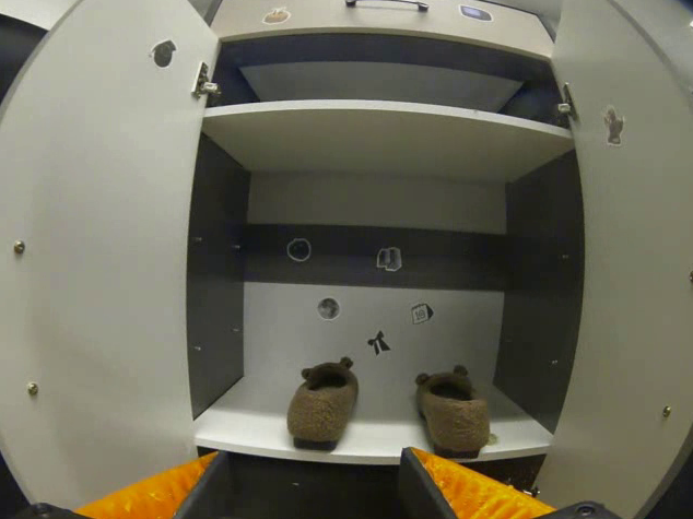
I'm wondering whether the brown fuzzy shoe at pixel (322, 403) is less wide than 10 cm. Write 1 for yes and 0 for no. 1
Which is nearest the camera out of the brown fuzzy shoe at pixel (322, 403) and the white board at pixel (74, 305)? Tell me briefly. The white board.
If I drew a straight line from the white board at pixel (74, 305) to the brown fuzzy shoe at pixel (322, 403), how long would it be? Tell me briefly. About 29.7 cm apart.
